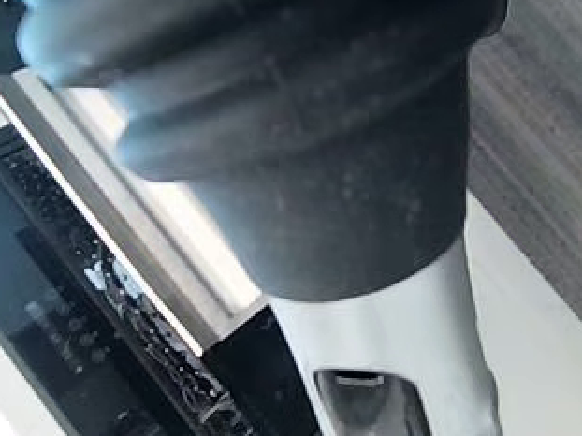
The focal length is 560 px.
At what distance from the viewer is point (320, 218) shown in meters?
0.07

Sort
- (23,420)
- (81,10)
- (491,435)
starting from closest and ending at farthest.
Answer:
(81,10)
(491,435)
(23,420)

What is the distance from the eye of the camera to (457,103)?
0.07m

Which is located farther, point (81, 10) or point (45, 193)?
point (45, 193)

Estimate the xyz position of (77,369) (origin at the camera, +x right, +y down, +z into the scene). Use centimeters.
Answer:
(-28.1, 20.0, 75.8)

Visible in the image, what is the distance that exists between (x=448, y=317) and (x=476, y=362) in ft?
0.04

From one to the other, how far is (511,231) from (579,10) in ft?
1.25

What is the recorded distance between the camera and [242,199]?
2.60 inches

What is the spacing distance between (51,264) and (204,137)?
31.98 inches

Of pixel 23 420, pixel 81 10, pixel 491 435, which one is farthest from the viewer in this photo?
pixel 23 420

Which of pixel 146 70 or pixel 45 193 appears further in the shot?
pixel 45 193

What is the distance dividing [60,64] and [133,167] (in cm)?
1.4

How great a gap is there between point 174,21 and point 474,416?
6.6cm

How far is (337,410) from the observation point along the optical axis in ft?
0.27

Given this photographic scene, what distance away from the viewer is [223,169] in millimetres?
63

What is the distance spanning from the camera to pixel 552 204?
87.0cm

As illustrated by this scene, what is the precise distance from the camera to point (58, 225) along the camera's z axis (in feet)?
2.72

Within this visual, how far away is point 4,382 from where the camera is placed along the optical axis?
70.0 cm

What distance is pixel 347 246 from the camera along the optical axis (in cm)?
6.8

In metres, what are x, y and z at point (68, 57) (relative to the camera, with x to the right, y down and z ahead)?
(-0.023, -0.017, 0.060)

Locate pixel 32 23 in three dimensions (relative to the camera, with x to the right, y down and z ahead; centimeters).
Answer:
(-2.7, -2.1, 6.0)

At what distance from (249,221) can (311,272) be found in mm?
10

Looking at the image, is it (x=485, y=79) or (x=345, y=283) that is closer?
(x=345, y=283)
